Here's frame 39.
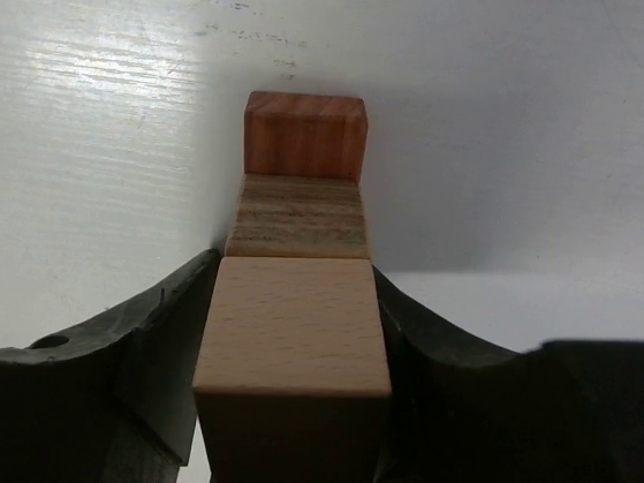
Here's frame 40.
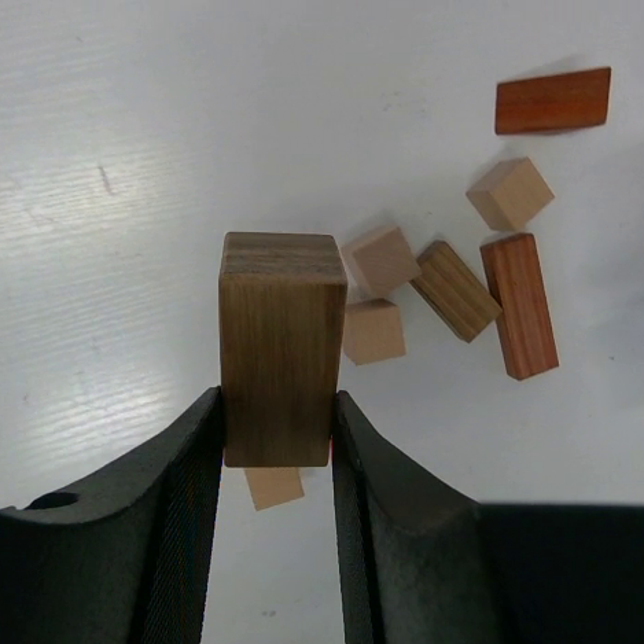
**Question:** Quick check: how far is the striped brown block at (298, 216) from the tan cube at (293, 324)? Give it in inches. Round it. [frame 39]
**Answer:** 1

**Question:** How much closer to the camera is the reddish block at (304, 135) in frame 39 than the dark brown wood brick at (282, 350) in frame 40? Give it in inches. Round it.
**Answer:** 1

